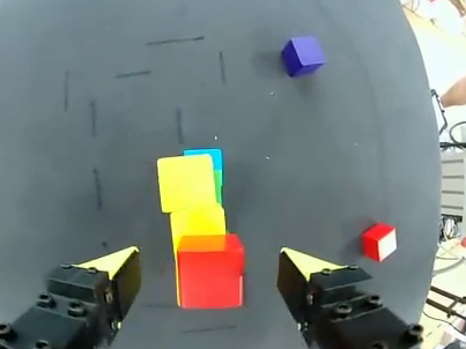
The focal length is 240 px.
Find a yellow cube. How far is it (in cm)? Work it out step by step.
Pixel: (185, 176)
Opposite edges: (158, 186), (212, 179)
Apparent size = sqrt((212 - 158)^2 + (186 - 179)^2) = 54 px
Physical size ≈ 3.0 cm
Distance = focal length * physical size / apparent size = 240 * 3.0 / 54 = 13.3 cm
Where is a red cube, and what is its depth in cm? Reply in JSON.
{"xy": [379, 237], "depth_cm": 20.4}
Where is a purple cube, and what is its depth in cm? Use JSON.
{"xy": [303, 54], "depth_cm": 20.3}
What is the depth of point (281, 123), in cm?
22.9
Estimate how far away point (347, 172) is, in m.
0.232
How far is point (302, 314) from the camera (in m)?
0.076
